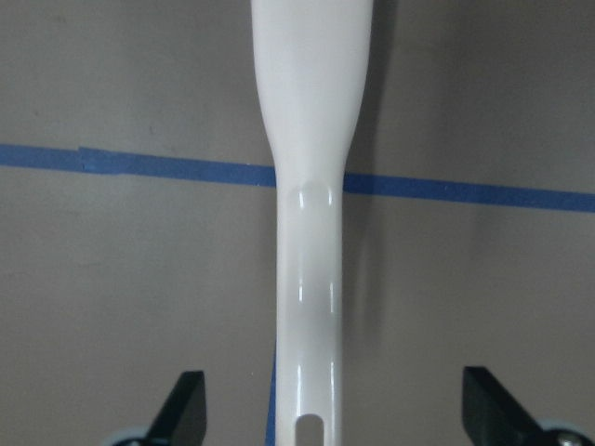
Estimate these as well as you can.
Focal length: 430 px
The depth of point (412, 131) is 200 millimeters.
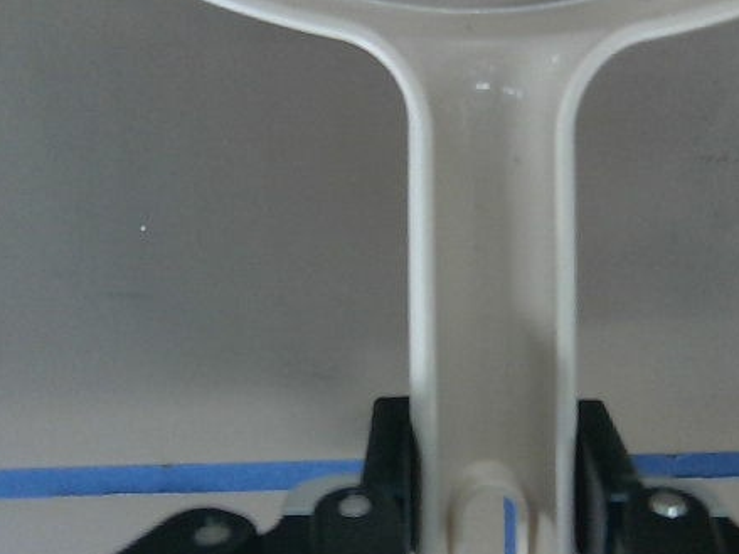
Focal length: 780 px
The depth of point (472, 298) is 150 millimeters.
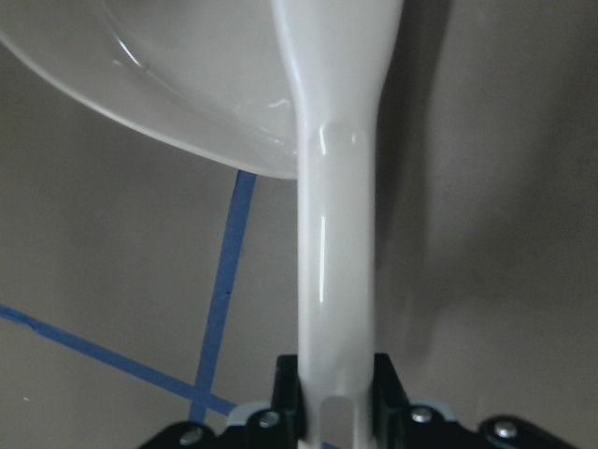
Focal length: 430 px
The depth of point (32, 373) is 270 millimeters.
